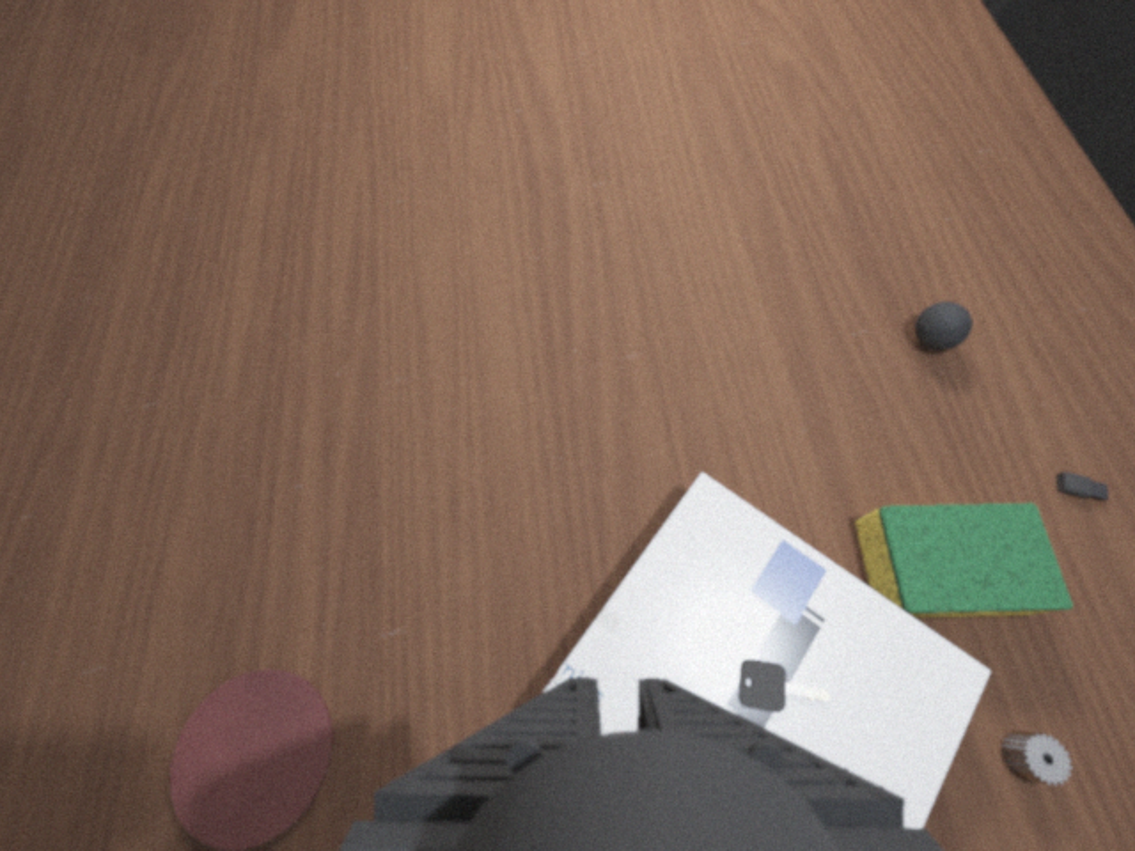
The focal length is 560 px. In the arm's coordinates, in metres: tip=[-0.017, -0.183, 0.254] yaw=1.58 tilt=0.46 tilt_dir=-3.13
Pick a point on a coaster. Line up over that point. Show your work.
Coaster: pixel (250, 759)
Where the gripper would land: (592, 691)
Offset right in the picture: about -0.201 m
Offset up in the picture: about -0.039 m
Picture right, in the arm's axes = (cos(yaw), sin(yaw)) = (cos(1.58), sin(1.58)) = (-0.009, 1.000)
Picture up, in the arm's axes = (-sin(yaw), cos(yaw)) = (-1.000, -0.009)
Move = offset right * picture right + offset up * picture up = -0.201 * (-0.009, 1.000) + (-0.039) * (-1.000, -0.009) = (0.041, -0.201) m
New position = tip + move = (-0.017, -0.183) + (0.041, -0.201) = (0.024, -0.384) m
Length of the move = sqrt(0.041^2 + (-0.201)^2) = 0.205 m
Lined up to begin with (within 0.02 m)? 0.205 >= 0.02, so no
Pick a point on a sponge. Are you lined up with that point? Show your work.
Sponge: pixel (962, 561)
Where the gripper would land: (592, 691)
Offset right in the picture: about 0.227 m
Offset up in the picture: about 0.074 m
Picture right, in the arm's axes = (cos(yaw), sin(yaw)) = (cos(1.58), sin(1.58)) = (-0.009, 1.000)
Picture up, in the arm's axes = (-sin(yaw), cos(yaw)) = (-1.000, -0.009)
Move = offset right * picture right + offset up * picture up = 0.227 * (-0.009, 1.000) + 0.074 * (-1.000, -0.009) = (-0.076, 0.226) m
New position = tip + move = (-0.017, -0.183) + (-0.076, 0.226) = (-0.093, 0.043) m
Length of the move = sqrt((-0.076)^2 + 0.226^2) = 0.238 m
Lined up (within 0.02 m)? 0.238 >= 0.02, so no
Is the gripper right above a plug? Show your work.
Plug: pixel (1080, 486)
Where the gripper would land: (592, 691)
Offset right in the picture: about 0.345 m
Offset up in the picture: about 0.132 m
Picture right, in the arm's axes = (cos(yaw), sin(yaw)) = (cos(1.58), sin(1.58)) = (-0.009, 1.000)
Picture up, in the arm's axes = (-sin(yaw), cos(yaw)) = (-1.000, -0.009)
Move = offset right * picture right + offset up * picture up = 0.345 * (-0.009, 1.000) + 0.132 * (-1.000, -0.009) = (-0.135, 0.344) m
New position = tip + move = (-0.017, -0.183) + (-0.135, 0.344) = (-0.152, 0.161) m
Length of the move = sqrt((-0.135)^2 + 0.344^2) = 0.370 m
Lined up (within 0.02 m)? 0.370 >= 0.02, so no
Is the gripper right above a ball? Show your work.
Ball: pixel (944, 325)
Where the gripper would land: (592, 691)
Offset right in the picture: about 0.264 m
Offset up in the picture: about 0.250 m
Picture right, in the arm's axes = (cos(yaw), sin(yaw)) = (cos(1.58), sin(1.58)) = (-0.009, 1.000)
Picture up, in the arm's axes = (-sin(yaw), cos(yaw)) = (-1.000, -0.009)
Move = offset right * picture right + offset up * picture up = 0.264 * (-0.009, 1.000) + 0.250 * (-1.000, -0.009) = (-0.252, 0.262) m
New position = tip + move = (-0.017, -0.183) + (-0.252, 0.262) = (-0.269, 0.079) m
Length of the move = sqrt((-0.252)^2 + 0.262^2) = 0.364 m
Lined up (within 0.02 m)? 0.364 >= 0.02, so no
